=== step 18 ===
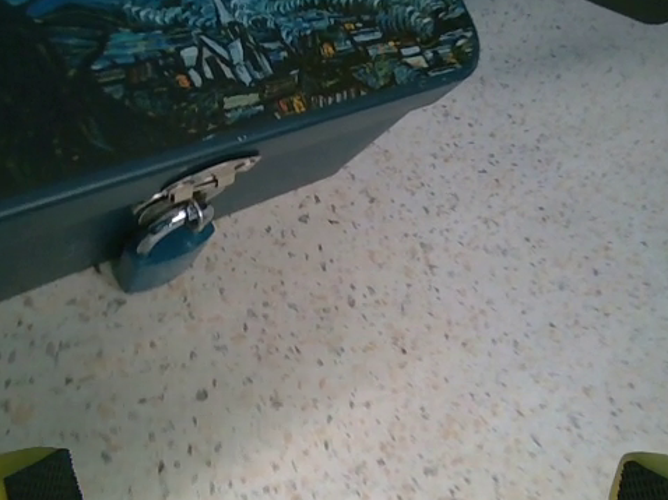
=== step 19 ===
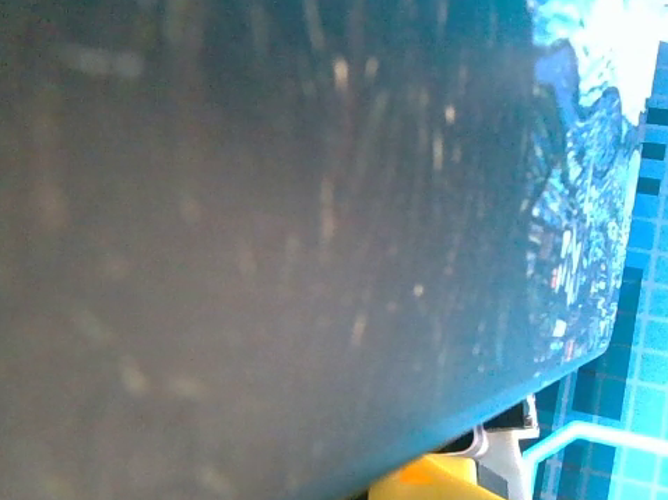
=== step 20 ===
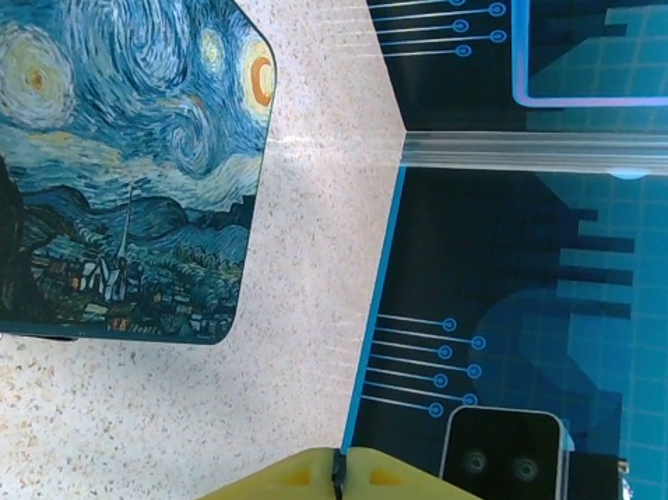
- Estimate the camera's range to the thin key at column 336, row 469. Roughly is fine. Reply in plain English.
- The thin key at column 336, row 469 lies at roughly 79 mm from the camera.
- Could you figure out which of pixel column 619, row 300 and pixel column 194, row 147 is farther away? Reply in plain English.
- Between pixel column 194, row 147 and pixel column 619, row 300, the one that lies farther from the camera is pixel column 619, row 300.
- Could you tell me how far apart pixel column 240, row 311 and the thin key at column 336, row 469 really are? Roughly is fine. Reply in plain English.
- In the real scene, pixel column 240, row 311 and the thin key at column 336, row 469 are separated by 308 mm, point to point.
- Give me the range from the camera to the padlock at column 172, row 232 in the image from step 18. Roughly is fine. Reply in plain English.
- The padlock at column 172, row 232 in the image from step 18 lies at roughly 139 mm from the camera.
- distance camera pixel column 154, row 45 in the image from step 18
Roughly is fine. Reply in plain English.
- The z-distance from the camera to pixel column 154, row 45 in the image from step 18 is 103 mm.
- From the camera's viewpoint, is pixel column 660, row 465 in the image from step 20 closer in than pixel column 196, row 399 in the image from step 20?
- no
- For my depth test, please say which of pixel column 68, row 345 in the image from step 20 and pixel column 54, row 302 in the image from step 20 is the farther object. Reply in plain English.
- Of pixel column 68, row 345 in the image from step 20 and pixel column 54, row 302 in the image from step 20, the more distant from the viewpoint is pixel column 68, row 345 in the image from step 20.
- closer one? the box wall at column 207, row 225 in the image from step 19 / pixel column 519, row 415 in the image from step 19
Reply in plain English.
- Of the two, the box wall at column 207, row 225 in the image from step 19 and pixel column 519, row 415 in the image from step 19, the one nearest the camera is the box wall at column 207, row 225 in the image from step 19.
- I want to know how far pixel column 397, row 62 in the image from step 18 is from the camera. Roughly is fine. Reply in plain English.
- The z-distance from the camera to pixel column 397, row 62 in the image from step 18 is 133 mm.
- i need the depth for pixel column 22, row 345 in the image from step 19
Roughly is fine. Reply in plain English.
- Along the camera's viewing axis, pixel column 22, row 345 in the image from step 19 is 31 mm out.
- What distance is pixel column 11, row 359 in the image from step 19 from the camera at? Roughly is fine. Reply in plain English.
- The z-distance from the camera to pixel column 11, row 359 in the image from step 19 is 30 mm.
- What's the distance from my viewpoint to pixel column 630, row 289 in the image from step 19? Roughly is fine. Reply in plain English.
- From the lens, pixel column 630, row 289 in the image from step 19 is about 623 mm away.
